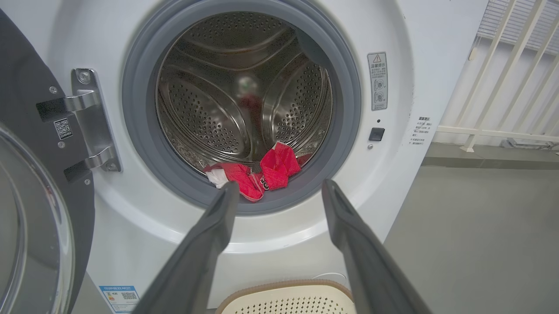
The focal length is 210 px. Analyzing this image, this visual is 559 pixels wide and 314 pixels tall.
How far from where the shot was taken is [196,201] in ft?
1.145

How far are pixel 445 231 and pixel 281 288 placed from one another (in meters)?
0.730

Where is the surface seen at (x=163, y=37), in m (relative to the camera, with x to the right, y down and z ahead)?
(-0.129, -0.131, 0.238)

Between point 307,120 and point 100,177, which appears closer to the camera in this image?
point 100,177

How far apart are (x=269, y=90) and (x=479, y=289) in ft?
2.767

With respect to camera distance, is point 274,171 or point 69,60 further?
point 274,171

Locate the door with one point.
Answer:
[30,209]

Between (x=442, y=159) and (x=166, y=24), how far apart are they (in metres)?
1.515

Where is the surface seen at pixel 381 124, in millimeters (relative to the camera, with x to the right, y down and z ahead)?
(164, -43, 338)

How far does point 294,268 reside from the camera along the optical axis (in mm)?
445

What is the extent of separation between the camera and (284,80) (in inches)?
23.08

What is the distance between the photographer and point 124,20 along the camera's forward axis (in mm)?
226

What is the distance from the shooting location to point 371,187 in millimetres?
379

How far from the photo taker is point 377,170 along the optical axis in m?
0.374

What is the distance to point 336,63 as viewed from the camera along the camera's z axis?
0.281 meters

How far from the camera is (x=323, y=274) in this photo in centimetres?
47.0

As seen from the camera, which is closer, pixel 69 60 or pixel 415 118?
pixel 69 60

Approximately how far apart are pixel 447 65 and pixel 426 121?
3.25 inches
